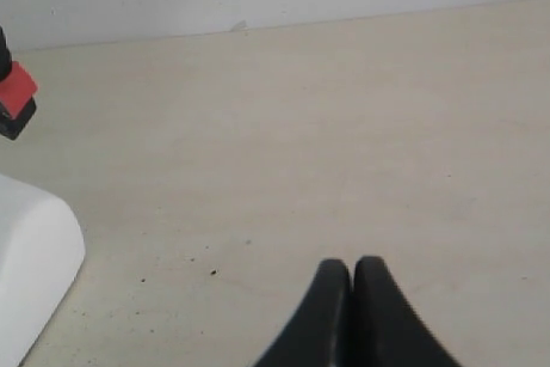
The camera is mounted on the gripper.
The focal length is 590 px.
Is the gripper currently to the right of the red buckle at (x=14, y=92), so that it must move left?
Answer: Yes
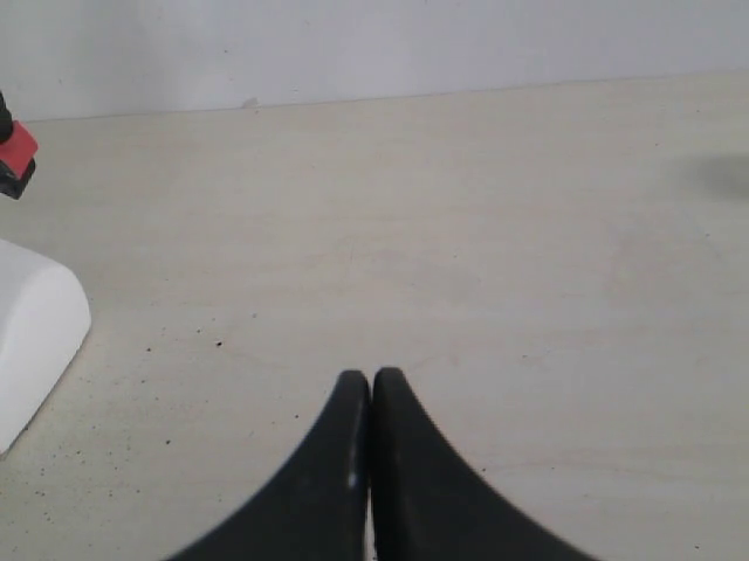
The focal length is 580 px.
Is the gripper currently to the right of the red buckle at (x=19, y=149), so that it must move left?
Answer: Yes
